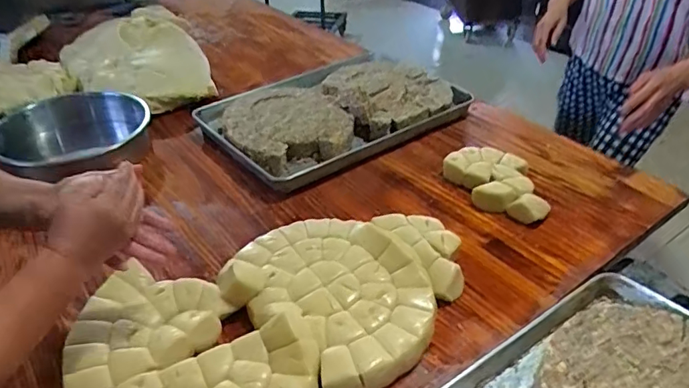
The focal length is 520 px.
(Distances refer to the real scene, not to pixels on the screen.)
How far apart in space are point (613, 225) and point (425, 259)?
386mm

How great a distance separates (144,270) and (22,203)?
21.9cm

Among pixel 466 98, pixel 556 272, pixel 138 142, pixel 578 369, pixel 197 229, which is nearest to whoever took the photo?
pixel 578 369

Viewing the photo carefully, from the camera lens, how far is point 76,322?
2.502 ft

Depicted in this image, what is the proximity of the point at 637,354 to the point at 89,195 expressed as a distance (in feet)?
2.454

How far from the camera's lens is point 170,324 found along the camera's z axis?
29.56 inches

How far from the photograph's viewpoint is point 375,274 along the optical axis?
0.828 metres

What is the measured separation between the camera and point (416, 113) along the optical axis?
125.9 centimetres

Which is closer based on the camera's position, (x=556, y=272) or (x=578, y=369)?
(x=578, y=369)

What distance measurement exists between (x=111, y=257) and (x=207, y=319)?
163mm

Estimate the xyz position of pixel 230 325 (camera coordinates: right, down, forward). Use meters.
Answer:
(-0.177, 0.204, 0.812)

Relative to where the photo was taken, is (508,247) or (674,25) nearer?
(508,247)

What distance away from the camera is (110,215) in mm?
614

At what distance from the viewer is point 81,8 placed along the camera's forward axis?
1842 mm

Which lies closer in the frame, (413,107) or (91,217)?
(91,217)

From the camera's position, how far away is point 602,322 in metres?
0.770

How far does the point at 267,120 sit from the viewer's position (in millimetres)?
1211

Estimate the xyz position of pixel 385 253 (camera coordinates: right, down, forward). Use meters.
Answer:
(0.067, 0.098, 0.856)

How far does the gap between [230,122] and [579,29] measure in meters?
1.061

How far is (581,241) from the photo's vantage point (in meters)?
0.951

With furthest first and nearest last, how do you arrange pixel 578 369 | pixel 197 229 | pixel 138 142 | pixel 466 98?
pixel 466 98 > pixel 138 142 > pixel 197 229 > pixel 578 369

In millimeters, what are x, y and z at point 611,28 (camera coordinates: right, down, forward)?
(711, -441, 1397)

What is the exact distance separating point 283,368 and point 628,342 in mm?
487
